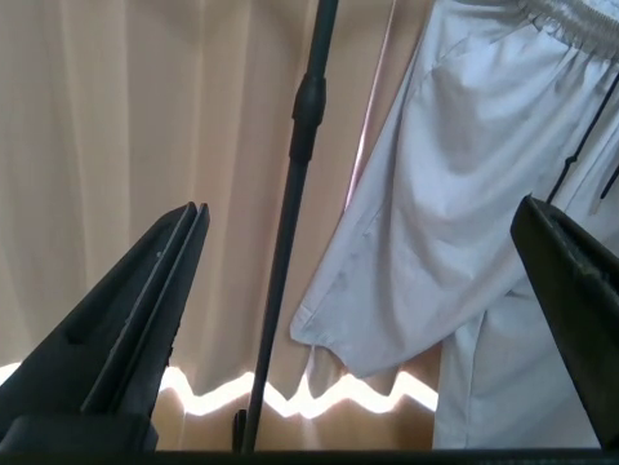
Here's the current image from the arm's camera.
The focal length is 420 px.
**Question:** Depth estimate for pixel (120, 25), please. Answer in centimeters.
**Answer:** The depth is 61.4 cm.

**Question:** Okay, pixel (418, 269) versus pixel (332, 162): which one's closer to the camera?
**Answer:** Pixel (418, 269) is closest.

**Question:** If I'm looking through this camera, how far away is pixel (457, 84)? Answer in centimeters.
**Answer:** 53.2 cm from the camera.

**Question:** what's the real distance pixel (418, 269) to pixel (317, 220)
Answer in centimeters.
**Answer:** 24.5 cm or so.

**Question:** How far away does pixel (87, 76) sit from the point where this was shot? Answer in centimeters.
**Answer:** The camera is 68.1 cm from pixel (87, 76).

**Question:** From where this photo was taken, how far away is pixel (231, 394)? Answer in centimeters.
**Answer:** I'd say 106.6 cm.

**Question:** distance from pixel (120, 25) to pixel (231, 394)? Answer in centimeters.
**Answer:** Roughly 83.8 cm in a straight line.

